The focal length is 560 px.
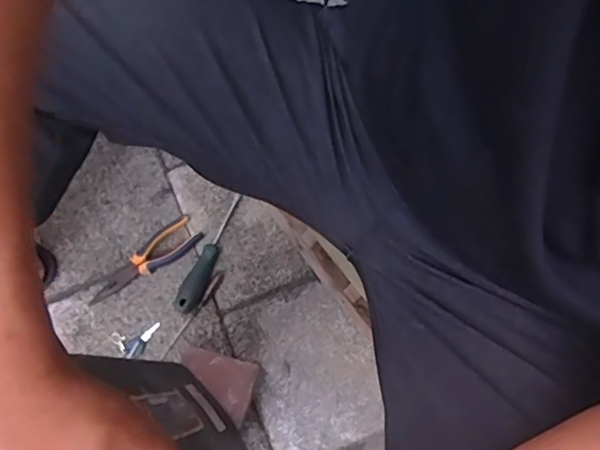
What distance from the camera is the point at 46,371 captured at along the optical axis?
178 millimetres

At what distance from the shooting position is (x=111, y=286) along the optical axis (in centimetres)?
84.5

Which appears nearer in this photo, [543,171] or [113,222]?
[543,171]

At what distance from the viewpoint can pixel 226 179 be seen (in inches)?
21.21

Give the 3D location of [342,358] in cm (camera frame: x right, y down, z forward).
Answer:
(6.3, 19.9, 83.7)

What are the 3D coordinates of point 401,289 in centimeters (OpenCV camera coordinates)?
(8.5, 5.4, 47.1)

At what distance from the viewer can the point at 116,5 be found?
1.572ft

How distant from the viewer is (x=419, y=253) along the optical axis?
1.490ft

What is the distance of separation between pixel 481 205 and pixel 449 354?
160 mm

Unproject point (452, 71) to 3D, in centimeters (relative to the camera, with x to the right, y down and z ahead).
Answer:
(8.2, -8.3, 30.4)

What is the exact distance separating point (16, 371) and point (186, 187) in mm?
742

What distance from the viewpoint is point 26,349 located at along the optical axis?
174 mm

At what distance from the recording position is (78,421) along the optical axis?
183 millimetres

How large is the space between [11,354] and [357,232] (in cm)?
35.0

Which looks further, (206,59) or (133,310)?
(133,310)

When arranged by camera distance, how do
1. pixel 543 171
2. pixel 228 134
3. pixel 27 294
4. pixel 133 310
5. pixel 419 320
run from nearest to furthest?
pixel 27 294, pixel 543 171, pixel 419 320, pixel 228 134, pixel 133 310

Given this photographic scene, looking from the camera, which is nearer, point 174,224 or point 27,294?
point 27,294

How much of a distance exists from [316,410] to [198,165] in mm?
445

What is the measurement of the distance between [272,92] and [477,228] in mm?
234

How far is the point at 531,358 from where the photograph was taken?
421mm

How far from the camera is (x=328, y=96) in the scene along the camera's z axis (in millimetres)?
484

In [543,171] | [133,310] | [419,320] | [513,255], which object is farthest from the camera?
[133,310]

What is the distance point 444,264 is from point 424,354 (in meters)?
0.074
